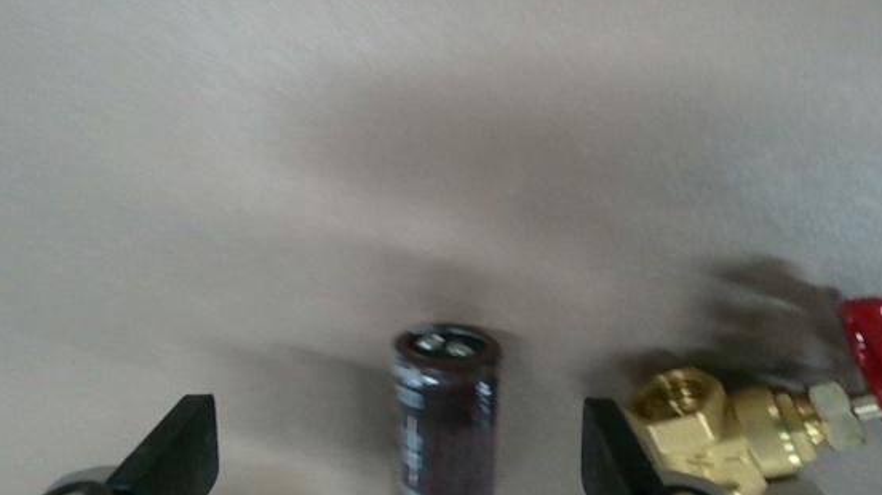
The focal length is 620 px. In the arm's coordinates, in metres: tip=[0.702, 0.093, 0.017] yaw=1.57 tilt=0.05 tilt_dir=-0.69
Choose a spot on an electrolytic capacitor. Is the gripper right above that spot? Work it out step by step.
Electrolytic capacitor: at (444, 364)
Going straight down, the gripper lands at: (399, 430)
Offset right in the image ≈ 0.013 m
Offset up in the image ≈ 0.020 m
Image right, in the arm's axes = (cos(yaw), sin(yaw)) = (cos(1.57), sin(1.57)) = (0.001, 1.000)
Image up, in the arm's axes = (-sin(yaw), cos(yaw)) = (-1.000, 0.001)
Move = offset right · image right + offset up · image up = 0.013 · (0.001, 1.000) + 0.020 · (-1.000, 0.001) = (-0.020, 0.013) m
New position = tip + move = (0.702, 0.093) + (-0.020, 0.013) = (0.682, 0.106) m
Distance to move = √((-0.020)² + 0.013²) = 0.024 m
Lined up (within 0.02 m)? 0.024 ≥ 0.02, so no
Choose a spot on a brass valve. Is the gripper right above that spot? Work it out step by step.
Brass valve: at (743, 438)
Going straight down, the gripper lands at: (399, 430)
Offset right in the image ≈ 0.088 m
Offset up in the image ≈ 0.000 m
Image right, in the arm's axes = (cos(yaw), sin(yaw)) = (cos(1.57), sin(1.57)) = (0.001, 1.000)
Image up, in the arm's axes = (-sin(yaw), cos(yaw)) = (-1.000, 0.001)
Move = offset right · image right + offset up · image up = 0.088 · (0.001, 1.000) + 0.000 · (-1.000, 0.001) = (0.000, 0.088) m
New position = tip + move = (0.702, 0.093) + (0.000, 0.088) = (0.702, 0.181) m
Distance to move = √(0.000² + 0.088²) = 0.088 m
Lined up (within 0.02 m)? 0.088 ≥ 0.02, so no
